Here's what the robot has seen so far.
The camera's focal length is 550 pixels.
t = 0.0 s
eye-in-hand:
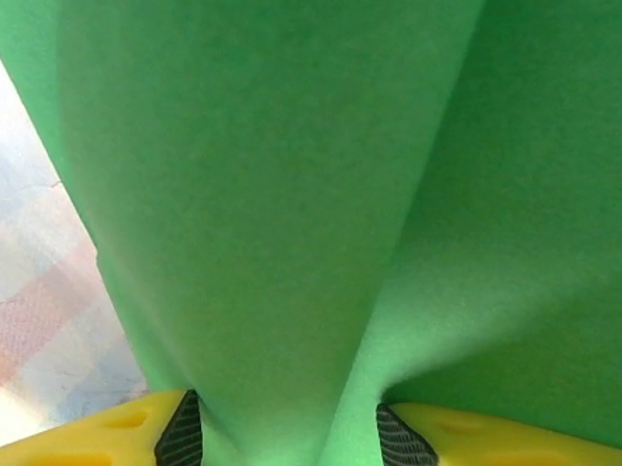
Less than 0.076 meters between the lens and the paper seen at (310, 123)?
yes
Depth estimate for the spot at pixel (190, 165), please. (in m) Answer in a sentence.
The spot at pixel (190, 165) is at a depth of 0.074 meters.
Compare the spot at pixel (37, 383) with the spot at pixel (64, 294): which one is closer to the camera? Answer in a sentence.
In the comparison between the spot at pixel (37, 383) and the spot at pixel (64, 294), the closer to the camera is the spot at pixel (64, 294).
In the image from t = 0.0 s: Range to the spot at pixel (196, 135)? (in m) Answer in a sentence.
The depth at the spot at pixel (196, 135) is 0.071 meters.
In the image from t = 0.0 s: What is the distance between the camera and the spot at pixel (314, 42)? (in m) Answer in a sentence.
The spot at pixel (314, 42) has a depth from the camera of 0.055 meters.
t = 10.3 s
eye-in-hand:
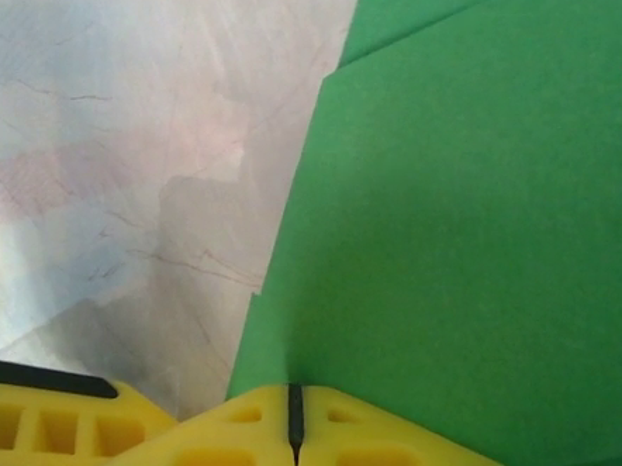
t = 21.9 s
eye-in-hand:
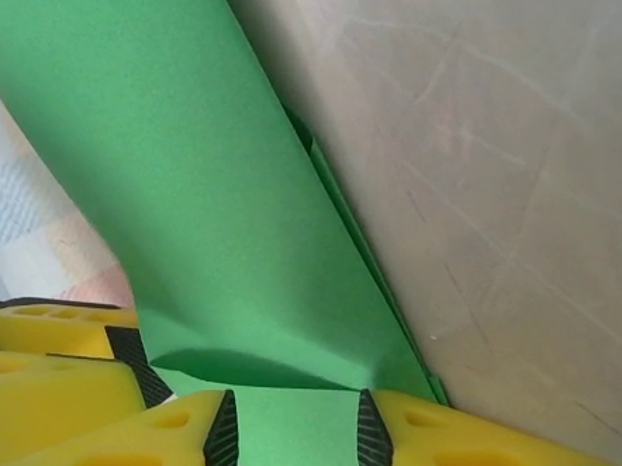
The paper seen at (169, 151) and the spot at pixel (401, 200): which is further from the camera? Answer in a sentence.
Given the paper seen at (169, 151) and the spot at pixel (401, 200), the farther one from the lens is the paper seen at (169, 151).
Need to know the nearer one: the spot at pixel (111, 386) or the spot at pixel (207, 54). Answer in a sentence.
Between the spot at pixel (111, 386) and the spot at pixel (207, 54), the one more in the foreground is the spot at pixel (207, 54).
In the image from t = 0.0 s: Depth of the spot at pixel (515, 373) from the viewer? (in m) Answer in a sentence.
The z-distance from the camera to the spot at pixel (515, 373) is 0.071 meters.
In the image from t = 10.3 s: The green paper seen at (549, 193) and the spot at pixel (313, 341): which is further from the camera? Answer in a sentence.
Of the green paper seen at (549, 193) and the spot at pixel (313, 341), the more remote from the camera is the spot at pixel (313, 341).
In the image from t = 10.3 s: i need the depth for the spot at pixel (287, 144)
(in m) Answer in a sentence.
The depth of the spot at pixel (287, 144) is 0.080 meters.
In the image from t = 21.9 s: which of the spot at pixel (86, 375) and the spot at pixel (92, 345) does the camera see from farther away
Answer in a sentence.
Of the spot at pixel (86, 375) and the spot at pixel (92, 345), the more remote from the camera is the spot at pixel (92, 345).
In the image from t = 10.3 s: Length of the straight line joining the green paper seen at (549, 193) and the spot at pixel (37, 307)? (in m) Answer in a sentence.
The real-world distance between the green paper seen at (549, 193) and the spot at pixel (37, 307) is approximately 0.166 meters.
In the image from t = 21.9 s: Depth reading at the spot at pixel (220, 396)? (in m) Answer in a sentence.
The camera sees the spot at pixel (220, 396) at a depth of 0.086 meters.
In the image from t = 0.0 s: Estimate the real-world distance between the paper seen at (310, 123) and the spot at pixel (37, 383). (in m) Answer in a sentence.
Between the paper seen at (310, 123) and the spot at pixel (37, 383), the distance is 0.151 meters.
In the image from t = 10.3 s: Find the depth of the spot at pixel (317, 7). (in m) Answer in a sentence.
Looking through the camera, the spot at pixel (317, 7) is about 0.069 meters away.
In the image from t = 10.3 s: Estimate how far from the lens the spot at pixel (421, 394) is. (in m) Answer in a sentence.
Measured from the camera, the spot at pixel (421, 394) is 0.076 meters away.
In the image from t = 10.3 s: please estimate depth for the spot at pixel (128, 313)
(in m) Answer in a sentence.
The estimated depth of the spot at pixel (128, 313) from the camera is 0.132 meters.
